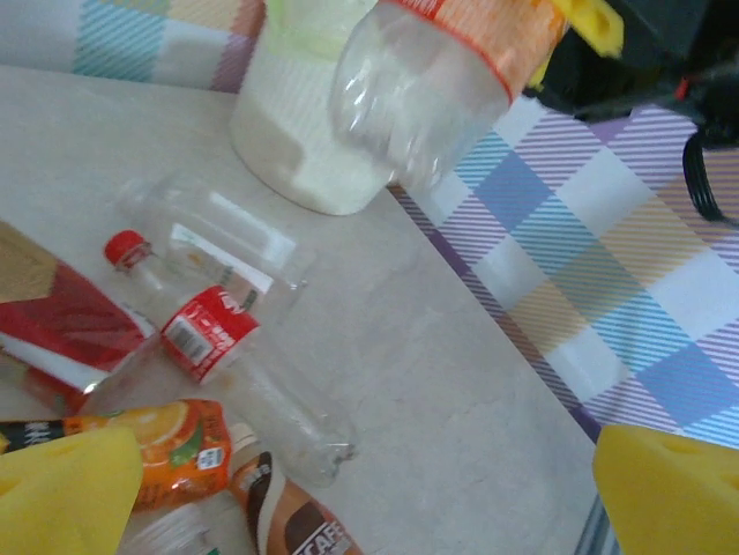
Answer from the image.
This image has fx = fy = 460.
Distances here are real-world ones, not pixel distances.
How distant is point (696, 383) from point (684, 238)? They're about 18.9 centimeters apart.
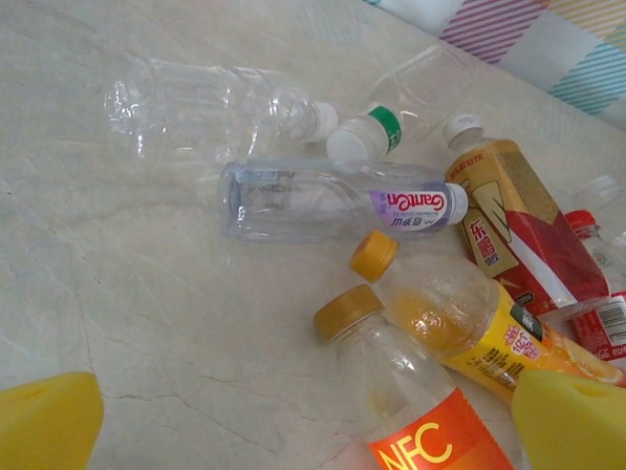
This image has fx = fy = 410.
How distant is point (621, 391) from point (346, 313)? They're about 15.5 centimeters apart.
